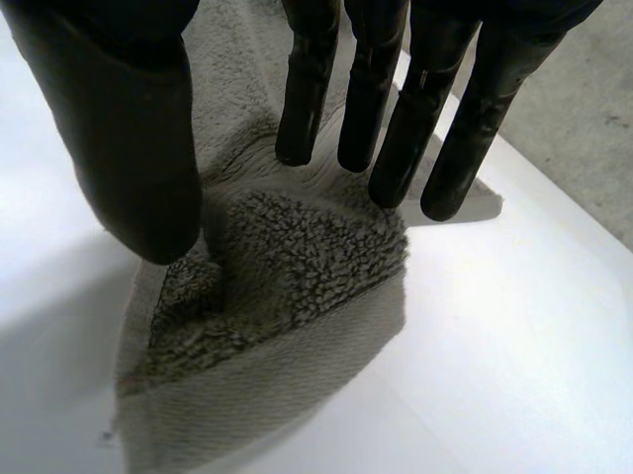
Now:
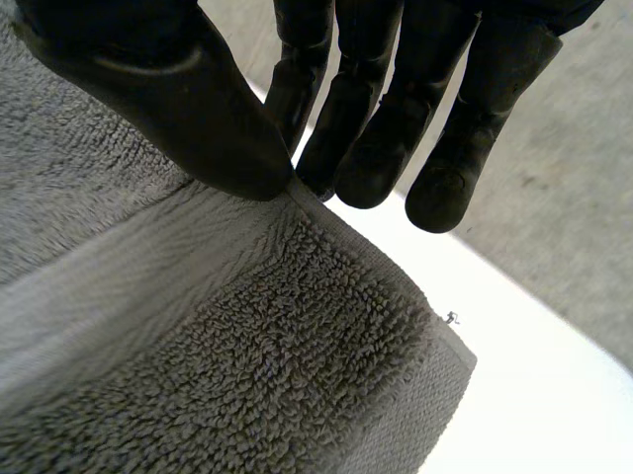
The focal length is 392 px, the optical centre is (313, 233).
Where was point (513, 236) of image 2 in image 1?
[587, 168]
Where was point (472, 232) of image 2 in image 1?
[549, 162]
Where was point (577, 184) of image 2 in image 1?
out of view
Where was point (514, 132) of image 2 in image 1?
[608, 74]
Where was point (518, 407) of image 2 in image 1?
[585, 291]
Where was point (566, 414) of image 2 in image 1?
[618, 302]
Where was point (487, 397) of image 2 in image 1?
[563, 281]
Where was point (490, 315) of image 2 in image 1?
[563, 228]
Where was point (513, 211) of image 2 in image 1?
[591, 146]
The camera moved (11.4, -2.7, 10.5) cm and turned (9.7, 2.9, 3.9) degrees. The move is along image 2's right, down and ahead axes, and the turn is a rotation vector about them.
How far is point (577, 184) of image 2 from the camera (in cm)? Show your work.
Match in image 1: out of view, so can't triangulate
Depth ≈ 43.1 cm
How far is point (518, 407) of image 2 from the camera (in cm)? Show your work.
Match in image 1: (585, 291)
Lens distortion: small
With the camera's turn undone = (585, 291) rotated by (-9.7, -2.9, -3.9) degrees = (571, 340)
Shift in y = 340 - 407 = -67 px
Pixels from centre = 340 - 233 = 107 px
Depth = (focal length · move down - pixels from centre · move ahead) / shift = (392 · (-2.7) - 107 · 10.5) / (-67) = (-1058.4 - 1123.5) / (-67) = -2181.9 / (-67) = 32.6 cm
